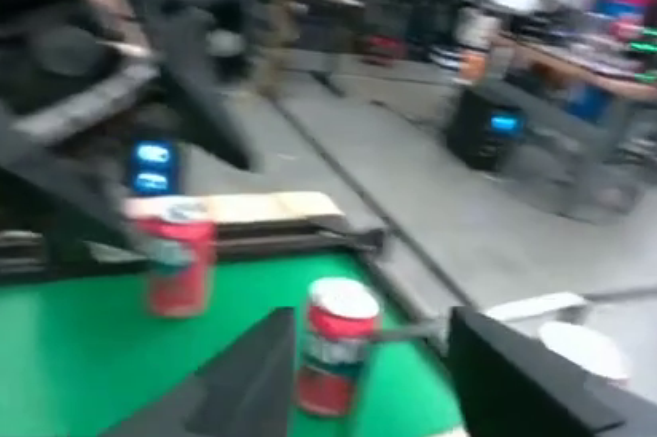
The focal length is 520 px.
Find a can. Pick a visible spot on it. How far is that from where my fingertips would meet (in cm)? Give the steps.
Where the fingertips would meet: pixel (385, 334), depth: about 10.9 cm
Can: pixel (343, 310), depth: about 43.5 cm
Forward = object depth - fingertip depth = 43.5 - 10.9 = 32.6 cm
Right of the fingertips: about -0.3 cm
Down from the fingertips: about 3.6 cm
Total distance = sqrt(forward^2 + right^2 + down^2) = sqrt(32.6^2 + (-0.3)^2 + 3.6^2) = 32.8 cm
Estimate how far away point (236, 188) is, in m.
2.696
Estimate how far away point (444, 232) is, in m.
2.722
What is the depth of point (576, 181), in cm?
316.2
